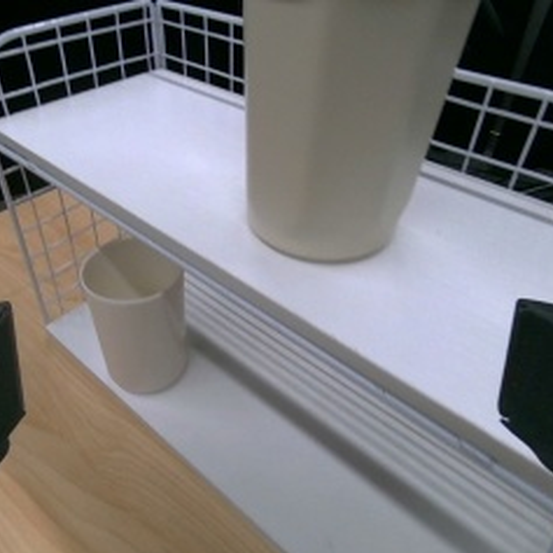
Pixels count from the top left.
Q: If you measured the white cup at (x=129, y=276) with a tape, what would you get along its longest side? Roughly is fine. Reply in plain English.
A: 12 cm end to end.
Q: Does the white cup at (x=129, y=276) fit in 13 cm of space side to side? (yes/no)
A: yes
